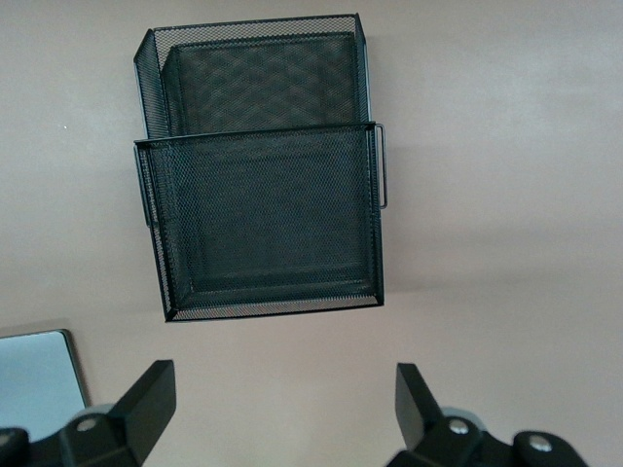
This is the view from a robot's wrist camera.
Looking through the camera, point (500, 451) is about 0.101 m away.
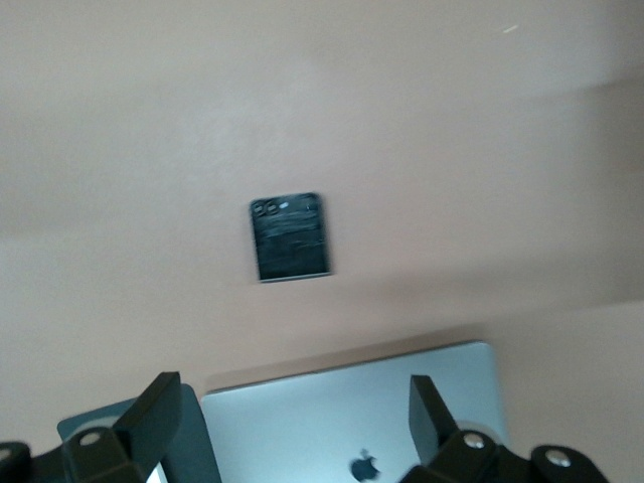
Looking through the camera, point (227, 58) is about 0.379 m away.
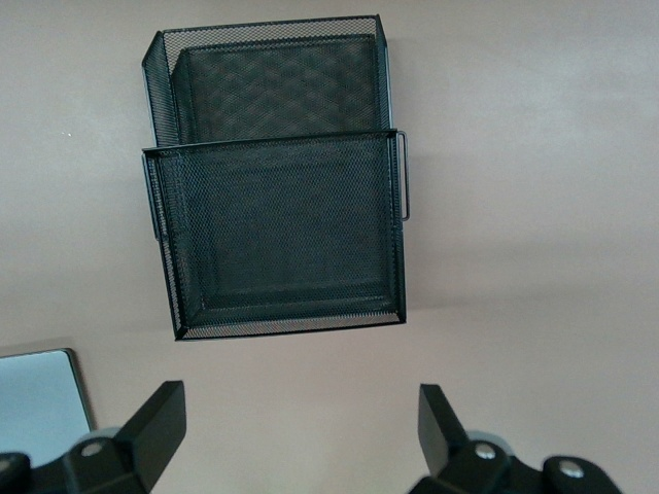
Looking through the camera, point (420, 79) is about 0.516 m away.
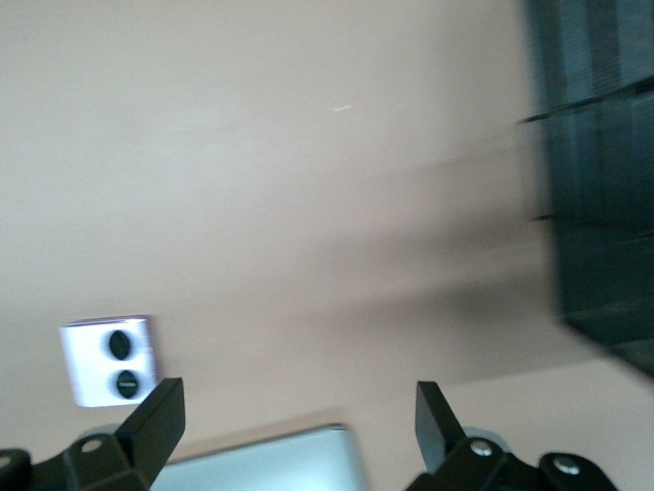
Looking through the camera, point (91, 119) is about 0.356 m away.
